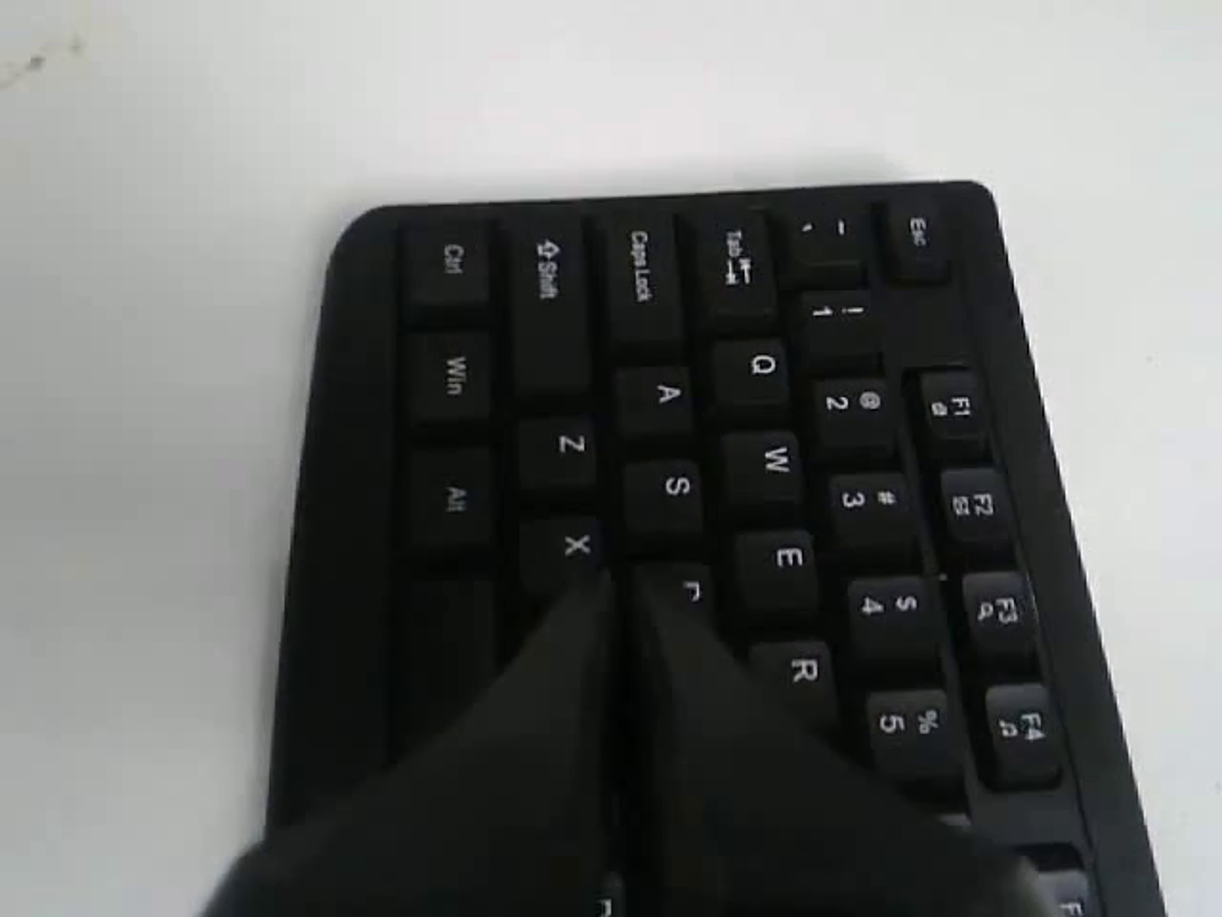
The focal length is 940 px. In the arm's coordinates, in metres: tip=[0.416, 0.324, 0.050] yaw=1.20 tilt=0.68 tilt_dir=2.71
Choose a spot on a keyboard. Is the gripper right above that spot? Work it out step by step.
Keyboard: pixel (757, 402)
Where the gripper would land: (594, 700)
Error right in the picture ~ 0.028 m
Error up in the picture ~ 0.054 m
Picture right, in the arm's axes = (cos(yaw), sin(yaw)) = (cos(1.20), sin(1.20)) = (0.362, 0.932)
Picture up, in the arm's axes = (-sin(yaw), cos(yaw)) = (-0.932, 0.362)
Move = error right * picture right + error up * picture up = 0.028 * (0.362, 0.932) + 0.054 * (-0.932, 0.362) = (-0.040, 0.046) m
New position = tip + move = (0.416, 0.324) + (-0.040, 0.046) = (0.376, 0.370) m
Distance to move = sqrt((-0.040)**2 + 0.046**2) = 0.061 m
Lined up (within 0.02 m)? 0.061 >= 0.02, so no
